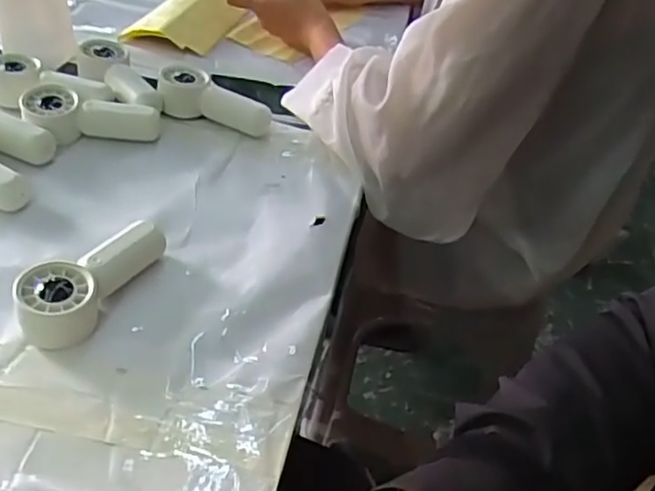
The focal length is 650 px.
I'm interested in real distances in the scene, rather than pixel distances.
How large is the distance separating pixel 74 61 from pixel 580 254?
0.578m

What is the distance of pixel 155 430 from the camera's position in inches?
14.63

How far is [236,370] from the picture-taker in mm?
408

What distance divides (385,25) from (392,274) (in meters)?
0.315

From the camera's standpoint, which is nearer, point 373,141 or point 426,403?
point 373,141

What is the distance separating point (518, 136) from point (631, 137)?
0.480ft

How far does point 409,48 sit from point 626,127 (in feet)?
0.819

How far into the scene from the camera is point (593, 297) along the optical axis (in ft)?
4.920

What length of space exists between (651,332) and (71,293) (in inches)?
13.17

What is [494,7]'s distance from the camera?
0.478 m

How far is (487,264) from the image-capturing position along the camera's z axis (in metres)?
0.741

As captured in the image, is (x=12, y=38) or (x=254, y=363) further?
(x=12, y=38)

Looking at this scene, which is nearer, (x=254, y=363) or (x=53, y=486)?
(x=53, y=486)

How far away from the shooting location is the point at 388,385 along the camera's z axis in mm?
1297

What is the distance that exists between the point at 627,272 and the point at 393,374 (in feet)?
2.339

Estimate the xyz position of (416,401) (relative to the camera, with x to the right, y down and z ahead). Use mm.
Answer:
(170, 299, 1256)

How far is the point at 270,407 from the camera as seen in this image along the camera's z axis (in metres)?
0.392

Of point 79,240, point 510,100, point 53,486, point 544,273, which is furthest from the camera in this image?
point 544,273

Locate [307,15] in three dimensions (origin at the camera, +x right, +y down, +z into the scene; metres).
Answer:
(-0.021, -0.243, 0.689)

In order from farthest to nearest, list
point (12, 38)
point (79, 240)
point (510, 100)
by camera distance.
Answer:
point (12, 38)
point (510, 100)
point (79, 240)

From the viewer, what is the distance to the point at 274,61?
2.328 ft

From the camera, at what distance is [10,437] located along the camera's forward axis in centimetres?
36.0

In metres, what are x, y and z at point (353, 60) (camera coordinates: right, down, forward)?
(0.023, -0.164, 0.579)
